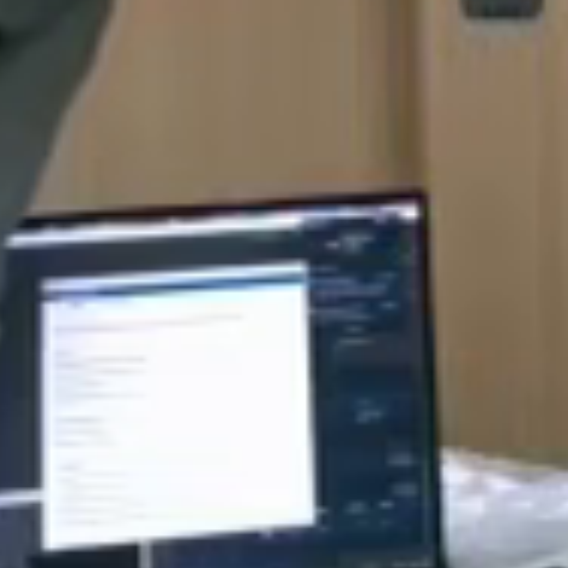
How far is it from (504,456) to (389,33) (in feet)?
3.543

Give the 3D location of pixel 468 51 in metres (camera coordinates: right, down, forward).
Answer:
(0.561, -0.538, 2.475)

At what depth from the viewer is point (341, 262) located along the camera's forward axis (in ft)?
3.015

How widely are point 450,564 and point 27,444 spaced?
474 millimetres

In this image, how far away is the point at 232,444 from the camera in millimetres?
912

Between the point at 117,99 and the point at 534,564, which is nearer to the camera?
the point at 534,564

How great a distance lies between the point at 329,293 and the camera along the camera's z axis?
917 millimetres

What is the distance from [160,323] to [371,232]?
23.8 cm

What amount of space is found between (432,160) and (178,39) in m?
0.818

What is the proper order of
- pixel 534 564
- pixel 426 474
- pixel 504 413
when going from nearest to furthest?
pixel 426 474 < pixel 534 564 < pixel 504 413

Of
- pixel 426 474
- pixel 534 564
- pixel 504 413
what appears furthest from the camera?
pixel 504 413

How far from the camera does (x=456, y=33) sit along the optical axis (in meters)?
2.470

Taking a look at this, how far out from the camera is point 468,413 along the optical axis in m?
2.492

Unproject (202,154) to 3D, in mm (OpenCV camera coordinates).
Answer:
(-239, -300, 2615)

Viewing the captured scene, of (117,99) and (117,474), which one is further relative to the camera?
(117,99)

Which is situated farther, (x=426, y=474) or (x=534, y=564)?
(x=534, y=564)

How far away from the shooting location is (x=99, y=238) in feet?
3.091

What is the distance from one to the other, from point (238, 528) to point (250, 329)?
15.9cm

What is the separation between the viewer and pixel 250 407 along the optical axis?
35.98 inches

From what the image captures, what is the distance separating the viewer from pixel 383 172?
8.768ft

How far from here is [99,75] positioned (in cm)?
257.9

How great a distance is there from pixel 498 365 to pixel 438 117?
604 mm

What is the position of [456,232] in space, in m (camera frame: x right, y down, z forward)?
(0.523, -0.118, 2.482)
